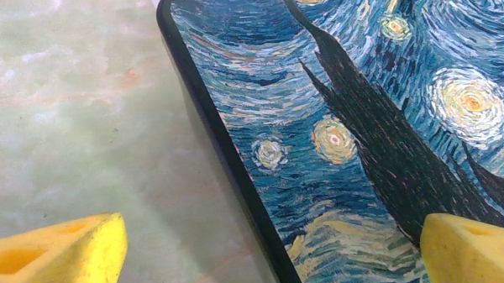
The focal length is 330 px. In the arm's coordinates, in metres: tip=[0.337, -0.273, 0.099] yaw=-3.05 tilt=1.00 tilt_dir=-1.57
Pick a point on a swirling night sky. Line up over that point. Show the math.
Swirling night sky: at (428, 5)
Spot straight below the gripper: (272, 209)
Error right in the picture ≈ 0.063 m
Error up in the picture ≈ 0.081 m
Picture right, in the arm's axes = (cos(yaw), sin(yaw)) = (cos(-3.05), sin(-3.05)) = (-0.996, -0.091)
Picture up, in the arm's axes = (-sin(yaw), cos(yaw)) = (0.091, -0.996)
Move = error right × picture right + error up × picture up = 0.063 × (-0.996, -0.091) + 0.081 × (0.091, -0.996) = (-0.055, -0.086) m
New position = tip + move = (0.337, -0.273) + (-0.055, -0.086) = (0.282, -0.359) m
Length of the move = √((-0.055)² + (-0.086)²) = 0.102 m
Lined up already (within 0.02 m)? 0.102 ≥ 0.02, so no
